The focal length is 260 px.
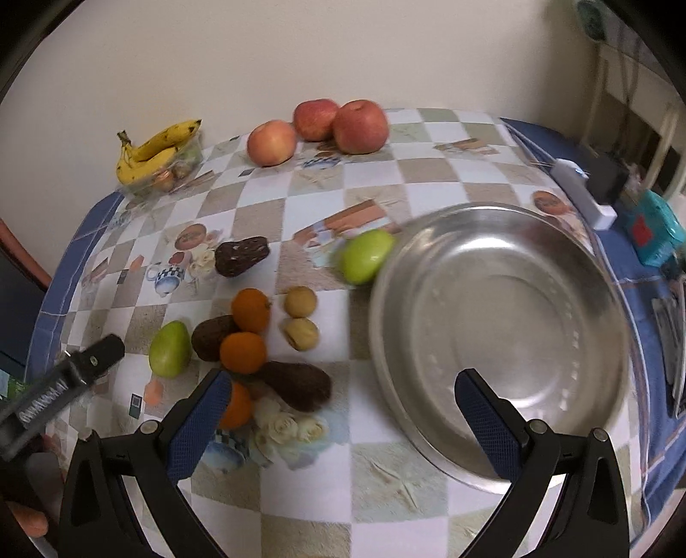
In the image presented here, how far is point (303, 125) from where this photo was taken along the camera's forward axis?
0.33 m

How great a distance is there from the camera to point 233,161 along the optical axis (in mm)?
376

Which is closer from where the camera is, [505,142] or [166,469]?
[166,469]

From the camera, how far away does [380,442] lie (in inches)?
6.18

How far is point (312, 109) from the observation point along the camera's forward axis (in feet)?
1.03

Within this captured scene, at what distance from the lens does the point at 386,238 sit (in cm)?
19.8

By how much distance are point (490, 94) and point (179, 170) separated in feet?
1.94

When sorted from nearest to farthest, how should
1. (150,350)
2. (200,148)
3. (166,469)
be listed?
(166,469) < (150,350) < (200,148)

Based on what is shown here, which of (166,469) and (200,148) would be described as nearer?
(166,469)

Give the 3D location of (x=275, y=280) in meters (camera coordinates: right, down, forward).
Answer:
(-0.061, -0.013, 0.236)

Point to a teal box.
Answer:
(656,232)

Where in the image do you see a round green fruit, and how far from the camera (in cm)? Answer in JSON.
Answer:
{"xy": [365, 256], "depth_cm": 19.4}

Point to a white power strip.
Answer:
[583,200]

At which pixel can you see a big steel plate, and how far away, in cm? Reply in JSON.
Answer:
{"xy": [506, 339], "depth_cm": 17.7}

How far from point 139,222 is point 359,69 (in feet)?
1.50

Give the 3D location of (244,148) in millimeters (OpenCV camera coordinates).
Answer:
(-175, -262, 396)

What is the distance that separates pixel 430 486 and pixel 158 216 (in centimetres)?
47.5

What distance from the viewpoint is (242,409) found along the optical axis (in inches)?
6.30

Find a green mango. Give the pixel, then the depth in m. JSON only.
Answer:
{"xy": [169, 350], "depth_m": 0.181}

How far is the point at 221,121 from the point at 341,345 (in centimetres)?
48.5

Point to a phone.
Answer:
[675, 326]

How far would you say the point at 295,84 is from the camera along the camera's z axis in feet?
1.14

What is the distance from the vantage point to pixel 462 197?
0.800 feet
